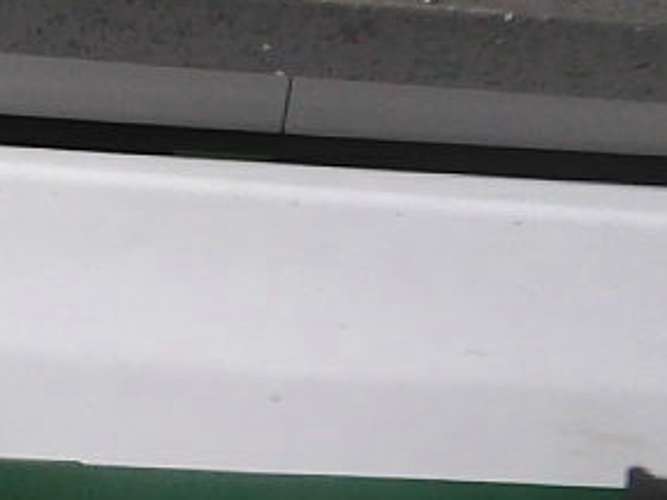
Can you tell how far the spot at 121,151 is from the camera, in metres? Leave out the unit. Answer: 0.492
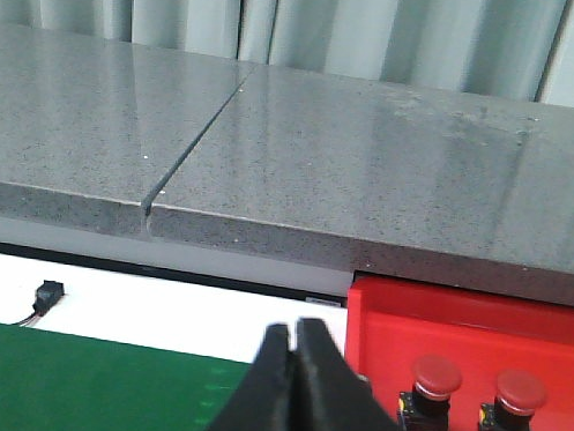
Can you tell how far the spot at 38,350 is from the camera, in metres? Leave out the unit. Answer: 0.418
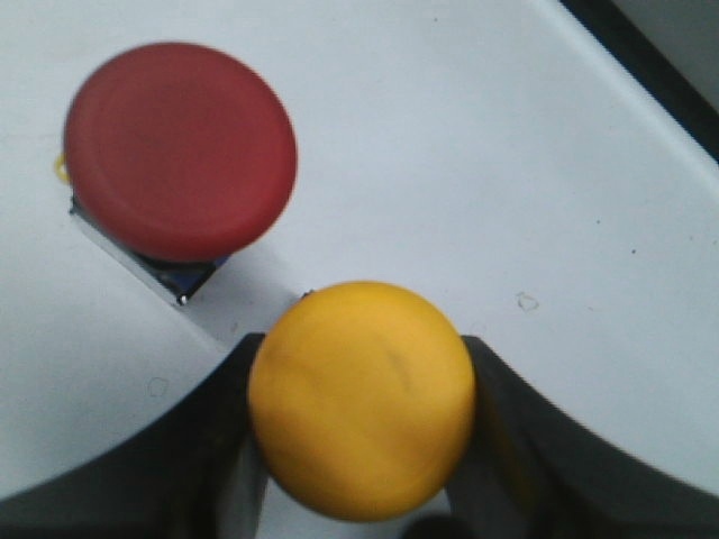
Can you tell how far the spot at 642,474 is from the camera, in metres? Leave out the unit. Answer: 0.071
